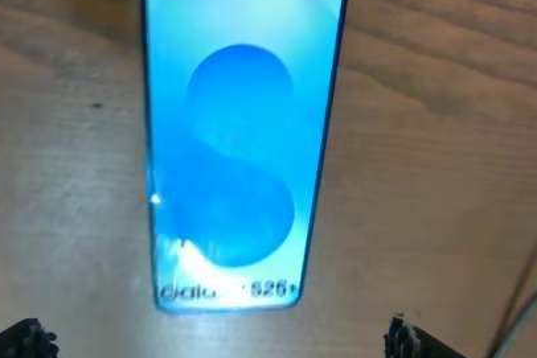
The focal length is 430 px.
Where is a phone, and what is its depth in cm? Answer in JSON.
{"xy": [241, 19], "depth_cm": 15.5}
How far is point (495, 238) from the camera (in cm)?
23.1
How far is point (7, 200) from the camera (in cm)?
18.5
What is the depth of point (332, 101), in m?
0.177
